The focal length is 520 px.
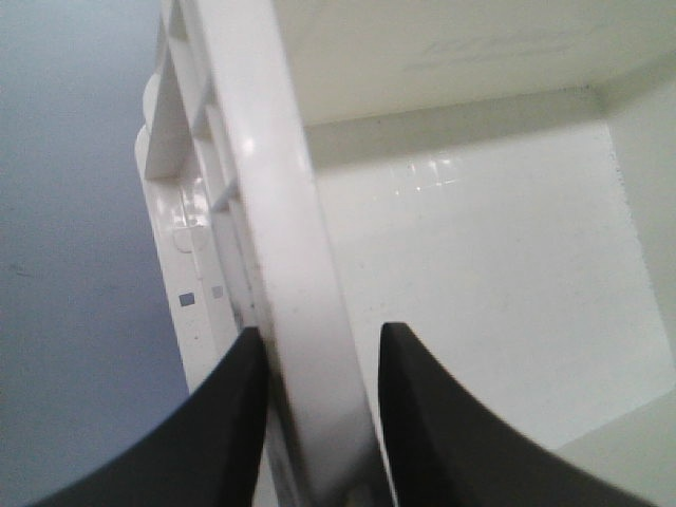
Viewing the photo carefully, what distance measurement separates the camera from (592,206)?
1.398 ft

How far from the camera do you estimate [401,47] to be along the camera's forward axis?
10.45 inches

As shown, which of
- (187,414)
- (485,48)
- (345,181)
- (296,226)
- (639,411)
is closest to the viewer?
(187,414)

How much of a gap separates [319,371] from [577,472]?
46mm

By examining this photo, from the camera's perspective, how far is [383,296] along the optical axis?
0.347 metres

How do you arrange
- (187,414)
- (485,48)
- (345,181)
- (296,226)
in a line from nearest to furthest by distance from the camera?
(187,414) < (296,226) < (485,48) < (345,181)

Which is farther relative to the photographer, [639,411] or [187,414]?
[639,411]

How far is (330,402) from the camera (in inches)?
3.88

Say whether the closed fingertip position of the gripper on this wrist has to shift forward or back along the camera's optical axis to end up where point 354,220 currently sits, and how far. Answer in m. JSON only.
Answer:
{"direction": "forward", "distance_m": 0.226}

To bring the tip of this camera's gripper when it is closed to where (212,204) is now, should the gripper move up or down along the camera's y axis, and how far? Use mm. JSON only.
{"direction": "up", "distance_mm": 39}

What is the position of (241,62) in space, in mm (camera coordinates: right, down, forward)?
(-17, -34, 106)

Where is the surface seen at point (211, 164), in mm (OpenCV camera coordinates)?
(-33, -19, 150)

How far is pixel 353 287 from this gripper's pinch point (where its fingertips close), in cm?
22.0

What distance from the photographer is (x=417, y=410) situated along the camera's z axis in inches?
3.34

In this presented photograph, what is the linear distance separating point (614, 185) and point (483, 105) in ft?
0.457

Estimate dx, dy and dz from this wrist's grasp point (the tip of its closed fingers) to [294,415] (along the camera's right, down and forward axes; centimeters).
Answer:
(-0.6, 0.4, -2.4)

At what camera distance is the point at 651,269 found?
1.413 feet

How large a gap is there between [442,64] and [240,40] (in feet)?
0.728

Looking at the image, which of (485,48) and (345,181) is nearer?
(485,48)

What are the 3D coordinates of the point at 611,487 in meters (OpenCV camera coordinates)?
(0.034, 0.031, 0.063)

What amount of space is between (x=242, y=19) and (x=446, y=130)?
0.297m

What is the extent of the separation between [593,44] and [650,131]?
0.373ft

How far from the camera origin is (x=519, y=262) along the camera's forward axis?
0.391 metres

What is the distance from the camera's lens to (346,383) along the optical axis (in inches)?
3.95

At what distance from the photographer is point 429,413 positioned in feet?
0.270

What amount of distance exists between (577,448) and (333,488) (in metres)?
0.336

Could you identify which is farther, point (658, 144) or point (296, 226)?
point (658, 144)
